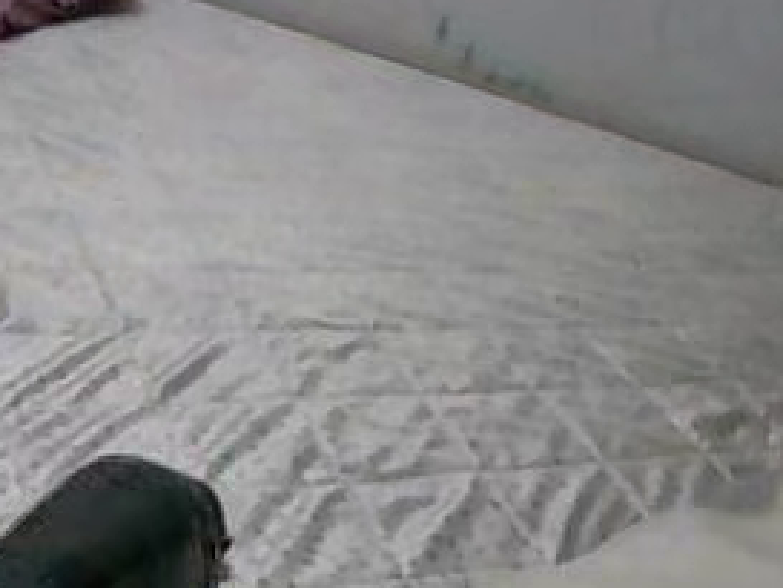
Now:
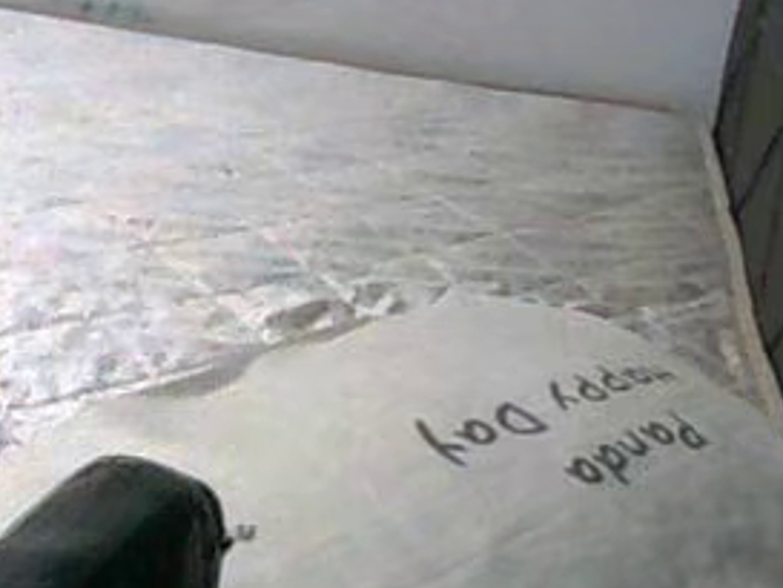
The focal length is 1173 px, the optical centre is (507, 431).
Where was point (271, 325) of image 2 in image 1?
[697, 428]
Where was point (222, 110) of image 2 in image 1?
[622, 199]
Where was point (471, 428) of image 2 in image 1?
out of view
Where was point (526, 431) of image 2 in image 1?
out of view
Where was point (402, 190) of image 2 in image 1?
out of view
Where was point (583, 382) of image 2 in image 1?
out of view
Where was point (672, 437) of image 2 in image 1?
out of view
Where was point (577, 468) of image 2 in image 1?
out of view
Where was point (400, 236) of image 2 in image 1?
out of view
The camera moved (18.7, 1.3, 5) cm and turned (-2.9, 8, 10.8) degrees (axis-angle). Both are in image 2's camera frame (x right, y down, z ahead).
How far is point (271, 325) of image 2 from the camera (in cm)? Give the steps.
In image 1: (697, 428)
Lens distortion: small
With the camera's turn undone = (697, 428) rotated by (2.9, -8, -10.8) degrees = (523, 349)
Parallax in x = 523 − 271 = 252 px
Pixels from centre = 523 − 507 = 16 px
Depth = (focal length × move right − pixels from centre × move ahead) / parallax = (1173 × 18.7 − 16 × 5) / 252 = (21935.1 − 80) / 252 = 21855.1 / 252 = 86.7 cm
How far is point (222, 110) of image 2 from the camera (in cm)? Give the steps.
In image 1: (622, 199)
Lens distortion: small
With the camera's turn undone = (622, 199) rotated by (2.9, -8, -10.8) degrees = (408, 135)
Parallax in x = 408 − 222 = 186 px
Pixels from centre = 408 − 507 = -99 px
Depth = (focal length × move right − pixels from centre × move ahead) / parallax = (1173 × 18.7 − (-99) × 5) / 186 = (21935.1 − (-495)) / 186 = 22430.1 / 186 = 120.6 cm
